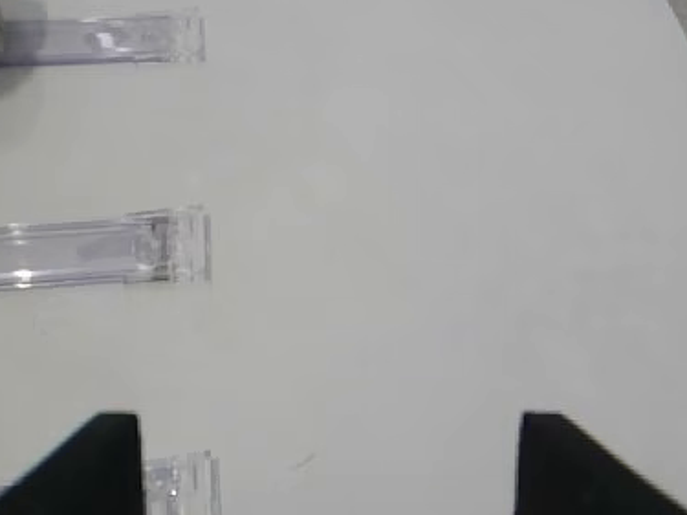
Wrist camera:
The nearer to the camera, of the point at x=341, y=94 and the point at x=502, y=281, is the point at x=502, y=281.
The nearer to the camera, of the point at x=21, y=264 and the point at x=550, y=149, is the point at x=21, y=264.
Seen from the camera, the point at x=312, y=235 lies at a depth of 41.8 centimeters.
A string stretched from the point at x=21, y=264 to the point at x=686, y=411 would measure 29.4 centimeters.
